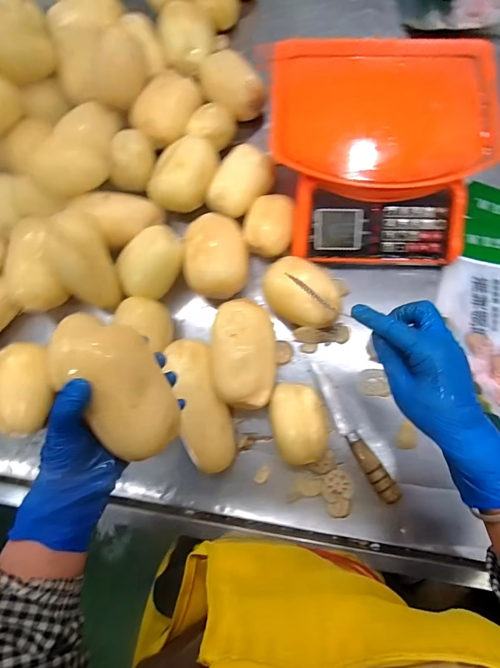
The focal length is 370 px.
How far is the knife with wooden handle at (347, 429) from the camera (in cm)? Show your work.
Endpoints: (309, 365), (398, 501)
Real span ≈ 21.4 cm
Span in pixels = √((398 - 309)² + (501 - 365)²) = 163 px
Distance = focal length × real span / span in pixels = 370 × 21.4 / 163 = 48.6 cm
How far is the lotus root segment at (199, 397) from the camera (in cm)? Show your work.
Endpoints: (187, 339), (215, 473)
Real span ≈ 17.9 cm
Span in pixels = √((215 - 187)² + (473 - 339)²) = 137 px
Distance = focal length × real span / span in pixels = 370 × 17.9 / 137 = 48.3 cm
